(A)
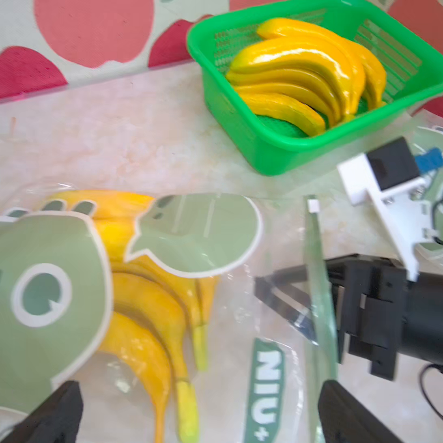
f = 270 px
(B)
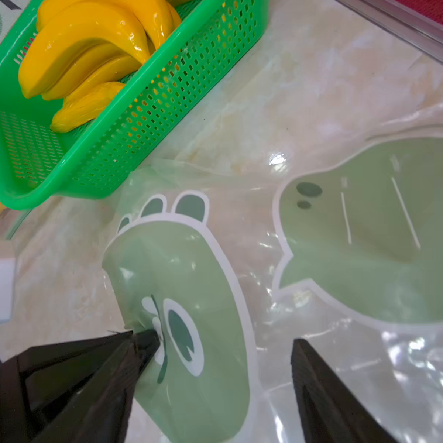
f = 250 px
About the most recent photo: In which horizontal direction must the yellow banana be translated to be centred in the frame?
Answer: right
